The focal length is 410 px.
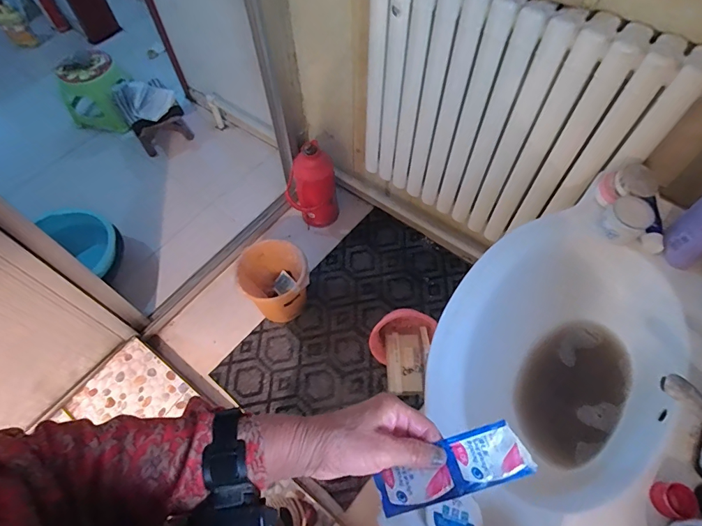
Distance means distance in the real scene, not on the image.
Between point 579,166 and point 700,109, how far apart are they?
0.235 m

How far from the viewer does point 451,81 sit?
3.357ft

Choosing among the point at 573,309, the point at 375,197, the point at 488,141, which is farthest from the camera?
the point at 375,197

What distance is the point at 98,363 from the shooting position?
1407mm

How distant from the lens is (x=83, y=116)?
2.021 meters

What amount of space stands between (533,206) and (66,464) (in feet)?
3.731

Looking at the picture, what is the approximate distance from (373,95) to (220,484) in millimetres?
1149

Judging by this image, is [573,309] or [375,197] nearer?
[573,309]

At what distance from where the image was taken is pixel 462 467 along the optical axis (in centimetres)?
35.4

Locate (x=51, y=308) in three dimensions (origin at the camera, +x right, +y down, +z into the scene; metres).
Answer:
(-0.946, 0.145, 1.285)

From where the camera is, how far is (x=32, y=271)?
1.166m

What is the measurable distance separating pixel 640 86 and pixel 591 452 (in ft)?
2.246

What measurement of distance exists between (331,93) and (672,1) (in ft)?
3.485

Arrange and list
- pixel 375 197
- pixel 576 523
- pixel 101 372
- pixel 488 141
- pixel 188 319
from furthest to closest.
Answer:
pixel 375 197
pixel 188 319
pixel 101 372
pixel 488 141
pixel 576 523

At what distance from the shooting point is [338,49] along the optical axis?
1367mm

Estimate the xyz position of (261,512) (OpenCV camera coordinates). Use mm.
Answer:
(-73, 204, 333)

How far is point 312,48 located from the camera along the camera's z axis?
1422mm

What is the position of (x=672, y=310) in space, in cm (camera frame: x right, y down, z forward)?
(59.8, 8.9, 75.7)

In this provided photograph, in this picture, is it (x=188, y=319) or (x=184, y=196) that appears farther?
(x=184, y=196)

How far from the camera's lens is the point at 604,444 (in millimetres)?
725

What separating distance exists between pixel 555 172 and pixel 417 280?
76.6cm

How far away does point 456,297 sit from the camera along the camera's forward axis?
732mm
